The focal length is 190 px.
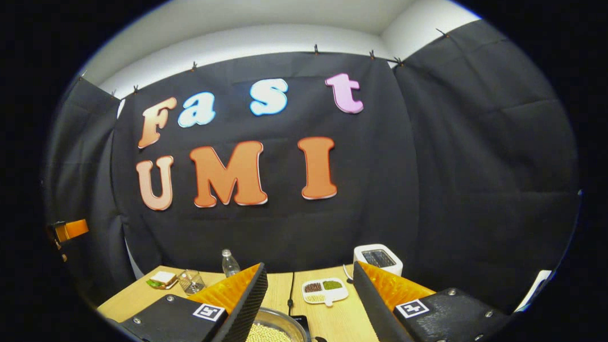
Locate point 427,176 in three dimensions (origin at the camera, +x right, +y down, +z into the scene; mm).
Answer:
(686, 17, 846)

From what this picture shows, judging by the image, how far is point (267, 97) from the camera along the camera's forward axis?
0.92 meters

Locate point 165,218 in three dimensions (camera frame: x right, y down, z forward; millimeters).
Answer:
(-772, 278, 760)

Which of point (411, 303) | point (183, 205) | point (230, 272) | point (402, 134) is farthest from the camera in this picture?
point (402, 134)

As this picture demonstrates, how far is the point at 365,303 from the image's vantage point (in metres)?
0.09

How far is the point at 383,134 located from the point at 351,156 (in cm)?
25.6

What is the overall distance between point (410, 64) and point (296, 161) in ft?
3.71

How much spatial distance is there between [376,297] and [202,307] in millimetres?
96

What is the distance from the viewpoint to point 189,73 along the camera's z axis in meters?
0.85

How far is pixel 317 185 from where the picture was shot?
2.882 feet

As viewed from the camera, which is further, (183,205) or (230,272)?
(183,205)

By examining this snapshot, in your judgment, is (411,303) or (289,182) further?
(289,182)

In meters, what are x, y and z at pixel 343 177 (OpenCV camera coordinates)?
(0.195, 0.037, 0.890)

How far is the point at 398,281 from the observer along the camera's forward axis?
86 mm

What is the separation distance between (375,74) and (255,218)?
123.7 centimetres

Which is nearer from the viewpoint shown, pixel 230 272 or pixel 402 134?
pixel 230 272

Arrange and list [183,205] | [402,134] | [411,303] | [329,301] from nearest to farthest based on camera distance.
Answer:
1. [411,303]
2. [329,301]
3. [183,205]
4. [402,134]

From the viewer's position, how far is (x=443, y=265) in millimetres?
626

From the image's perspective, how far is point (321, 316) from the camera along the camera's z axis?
1.289ft

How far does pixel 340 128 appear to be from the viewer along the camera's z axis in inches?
36.33

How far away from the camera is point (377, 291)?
81 mm

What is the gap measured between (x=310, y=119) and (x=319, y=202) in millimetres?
482

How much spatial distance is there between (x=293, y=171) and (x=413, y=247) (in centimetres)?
87.5
